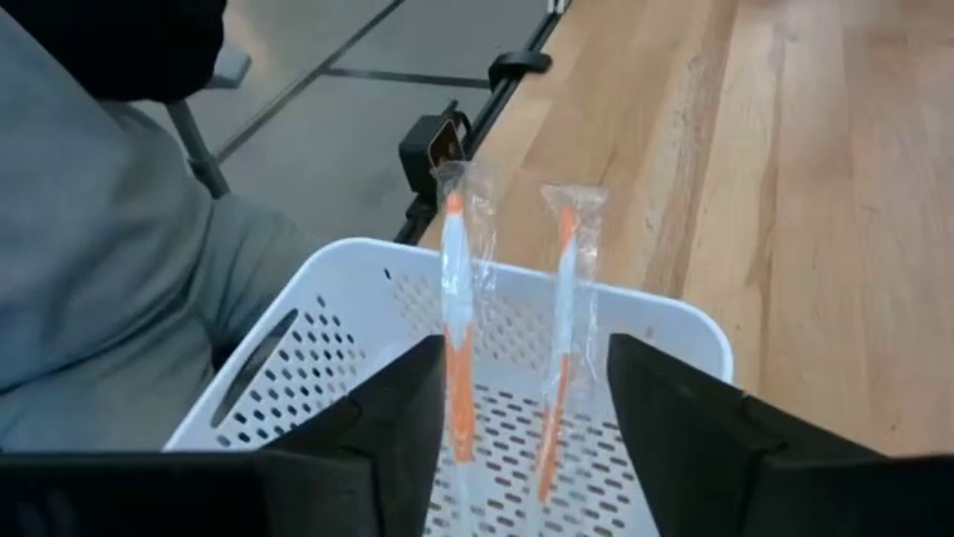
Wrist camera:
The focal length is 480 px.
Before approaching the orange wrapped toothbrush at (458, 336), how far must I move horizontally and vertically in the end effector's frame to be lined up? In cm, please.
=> 2.0 centimetres to the left, 4.5 centimetres down
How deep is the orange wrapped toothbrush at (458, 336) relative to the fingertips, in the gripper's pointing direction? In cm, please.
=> About 9.0 centimetres
